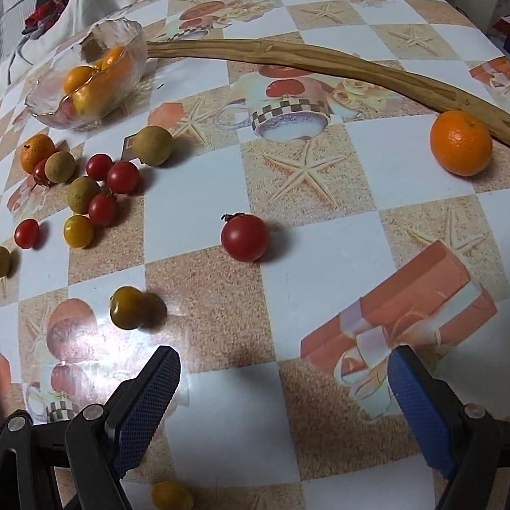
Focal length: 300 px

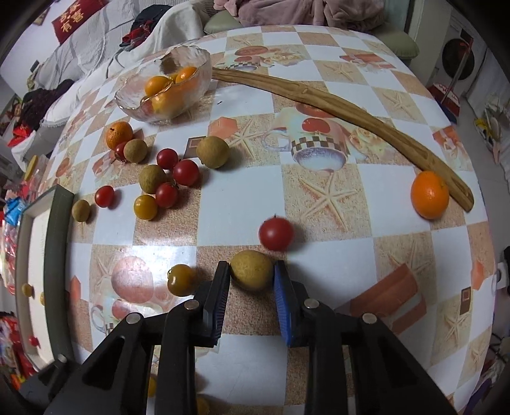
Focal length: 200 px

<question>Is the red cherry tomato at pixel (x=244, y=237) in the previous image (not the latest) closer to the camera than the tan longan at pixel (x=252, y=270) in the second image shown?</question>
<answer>nope</answer>
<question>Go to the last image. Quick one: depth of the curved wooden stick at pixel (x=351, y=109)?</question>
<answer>0.152 m</answer>
